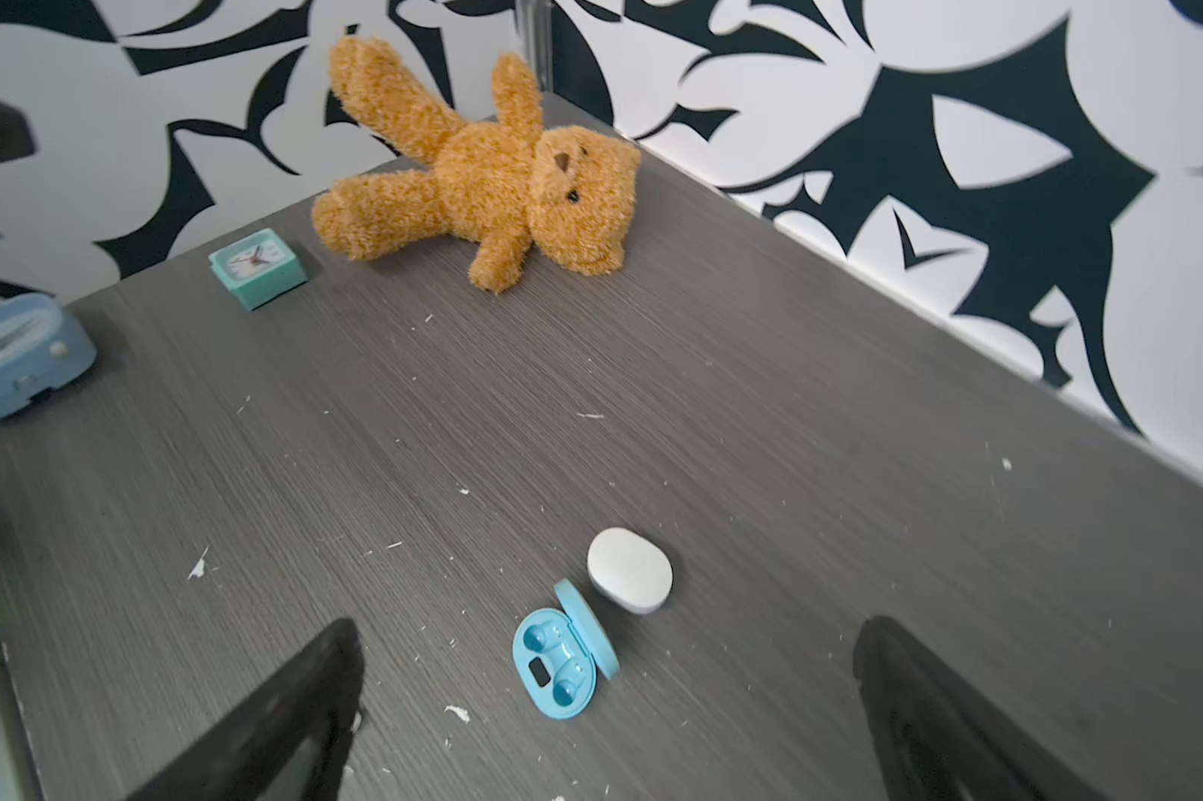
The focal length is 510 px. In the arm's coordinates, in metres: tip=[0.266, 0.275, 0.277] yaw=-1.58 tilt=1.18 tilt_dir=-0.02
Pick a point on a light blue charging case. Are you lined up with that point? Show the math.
Light blue charging case: pixel (559, 645)
Going straight down, the gripper lands at: (599, 765)
Offset right in the image ~ -0.026 m
Offset up in the image ~ 0.055 m
Image right, in the arm's axes = (cos(yaw), sin(yaw)) = (cos(-1.58), sin(-1.58)) = (-0.009, -1.000)
Image up, in the arm's axes = (-sin(yaw), cos(yaw)) = (1.000, -0.009)
Move = offset right * image right + offset up * image up = -0.026 * (-0.009, -1.000) + 0.055 * (1.000, -0.009) = (0.055, 0.026) m
Target = tip + move = (0.266, 0.275) + (0.055, 0.026) = (0.321, 0.301) m
Distance to move = sqrt(0.055**2 + 0.026**2) = 0.061 m
Lined up (within 0.02 m)? 0.061 >= 0.02, so no
